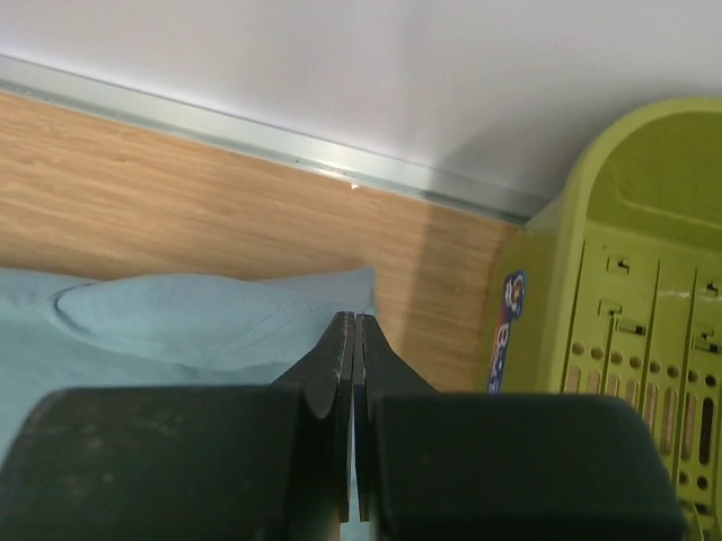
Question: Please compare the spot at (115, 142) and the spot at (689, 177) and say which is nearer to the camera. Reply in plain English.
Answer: Between the spot at (115, 142) and the spot at (689, 177), the one that comes first in depth is the spot at (689, 177).

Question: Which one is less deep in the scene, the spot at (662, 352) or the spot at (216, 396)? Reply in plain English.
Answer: From the camera's viewpoint, the closer of the spot at (662, 352) and the spot at (216, 396) is the spot at (216, 396).

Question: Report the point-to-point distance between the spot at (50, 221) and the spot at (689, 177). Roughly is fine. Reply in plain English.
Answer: A string stretched from the spot at (50, 221) to the spot at (689, 177) would measure 18 inches.

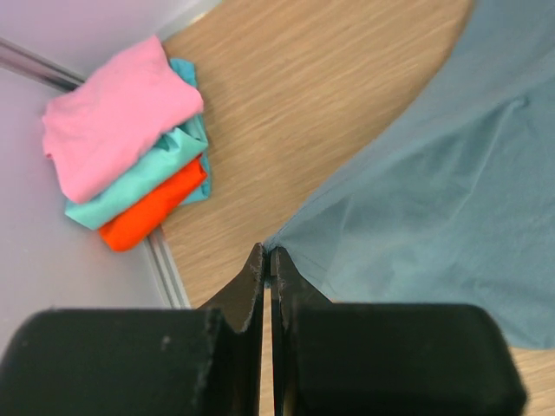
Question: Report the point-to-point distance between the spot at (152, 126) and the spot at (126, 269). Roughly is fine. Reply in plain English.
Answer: A string stretched from the spot at (152, 126) to the spot at (126, 269) would measure 10 inches.

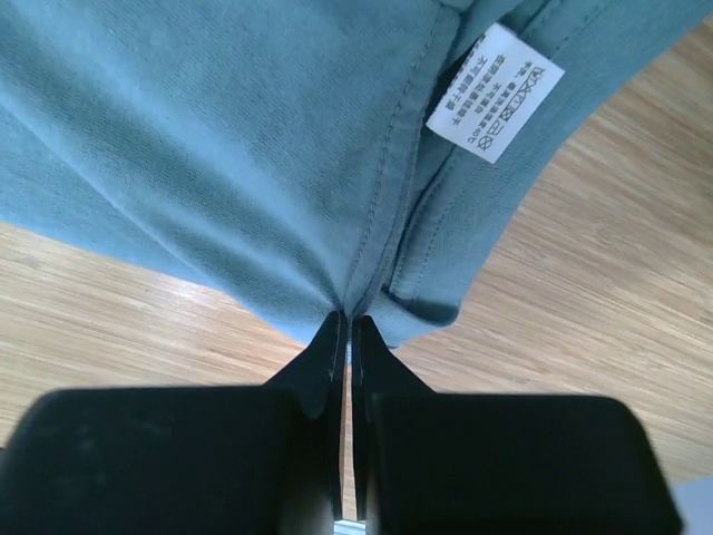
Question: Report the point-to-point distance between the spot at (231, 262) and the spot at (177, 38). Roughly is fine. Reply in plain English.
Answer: A string stretched from the spot at (231, 262) to the spot at (177, 38) would measure 3 inches.

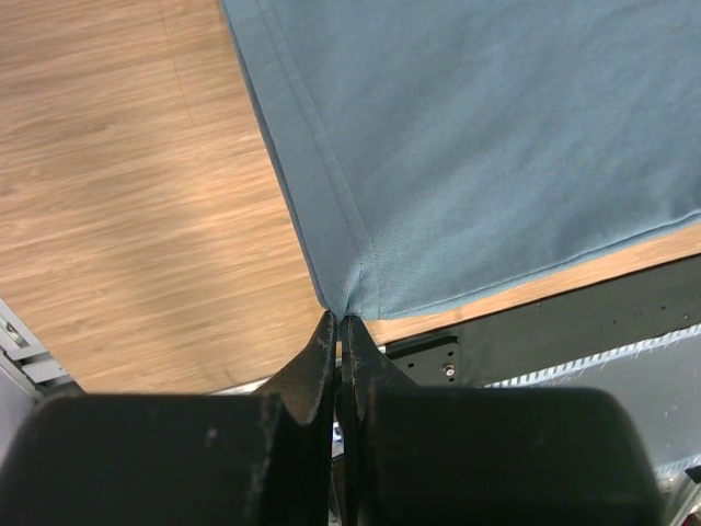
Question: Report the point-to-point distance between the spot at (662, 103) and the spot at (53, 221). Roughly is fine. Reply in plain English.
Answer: A string stretched from the spot at (662, 103) to the spot at (53, 221) would measure 16 inches.

